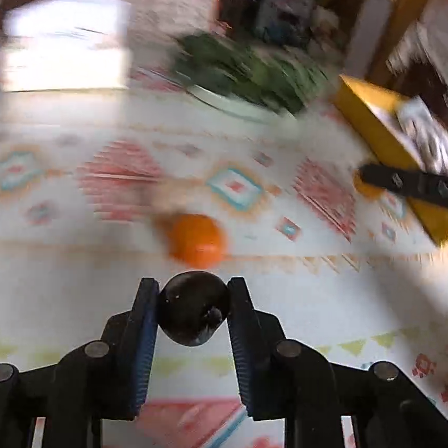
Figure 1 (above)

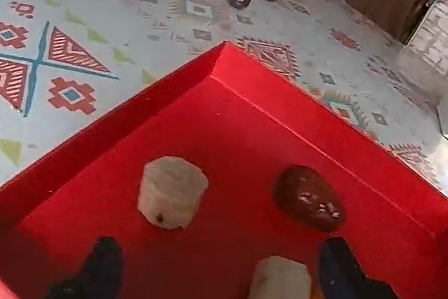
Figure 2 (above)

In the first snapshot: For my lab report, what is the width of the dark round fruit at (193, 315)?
roughly 25mm

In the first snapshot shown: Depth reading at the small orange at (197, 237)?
The camera is 189mm from the small orange at (197, 237).

